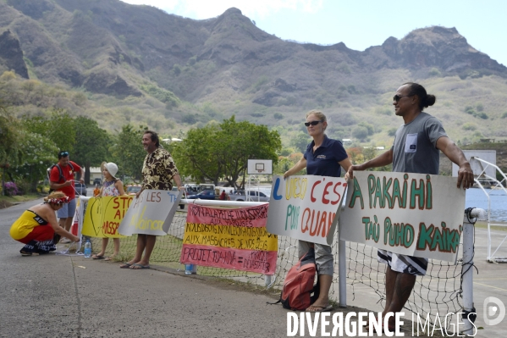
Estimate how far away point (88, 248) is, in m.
11.578
